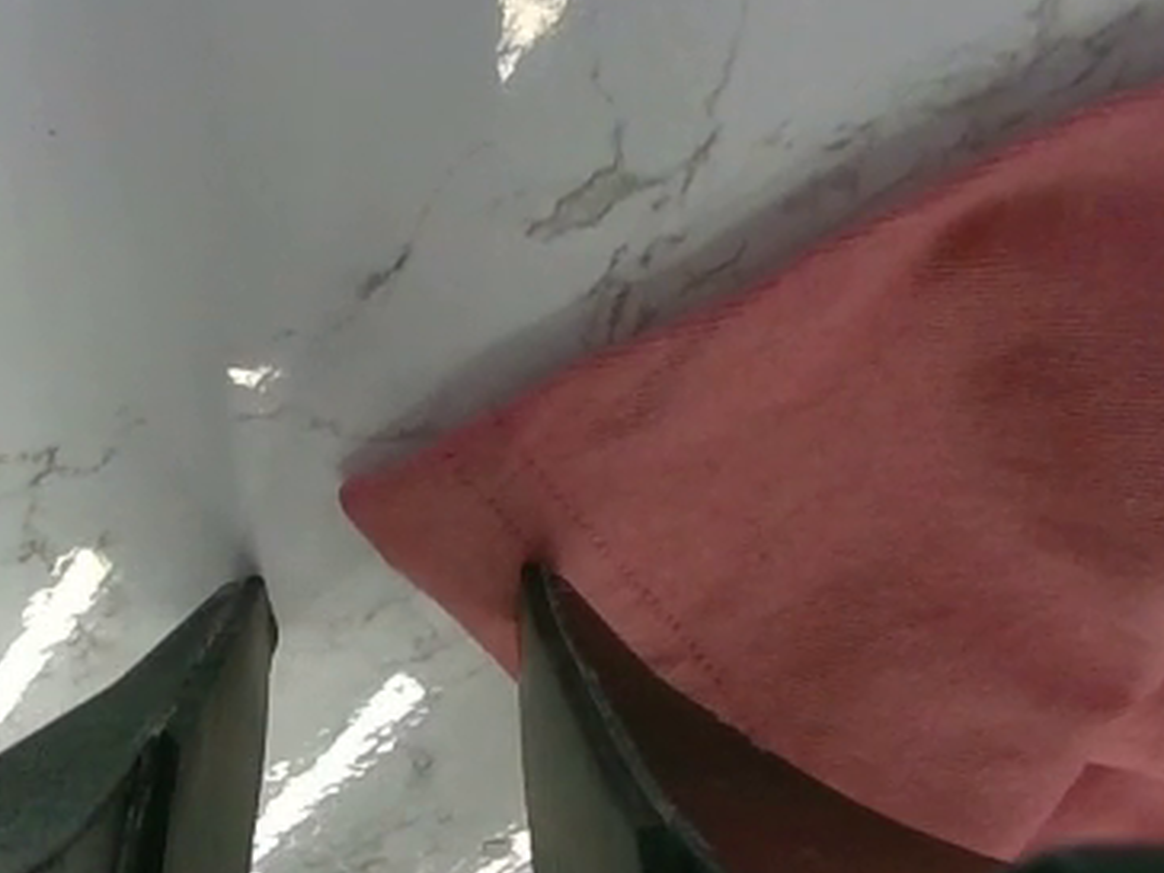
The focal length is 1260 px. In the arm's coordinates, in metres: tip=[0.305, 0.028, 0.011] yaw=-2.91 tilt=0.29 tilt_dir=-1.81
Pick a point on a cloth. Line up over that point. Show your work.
Cloth: pixel (1008, 510)
Where the gripper would land: (380, 590)
Error right in the image ≈ 0.071 m
Error up in the image ≈ 0.014 m
Image right, in the arm's axes = (cos(yaw), sin(yaw)) = (cos(-2.91), sin(-2.91)) = (-0.973, -0.230)
Image up, in the arm's axes = (-sin(yaw), cos(yaw)) = (0.230, -0.973)
Move = error right × image right + error up × image up = 0.071 × (-0.973, -0.230) + 0.014 × (0.230, -0.973) = (-0.066, -0.030) m
Target = tip + move = (0.305, 0.028) + (-0.066, -0.030) = (0.239, -0.002) m
Length of the move = √((-0.066)² + (-0.030)²) = 0.072 m
Lined up to begin with (within 0.02 m)? 0.072 ≥ 0.02, so no
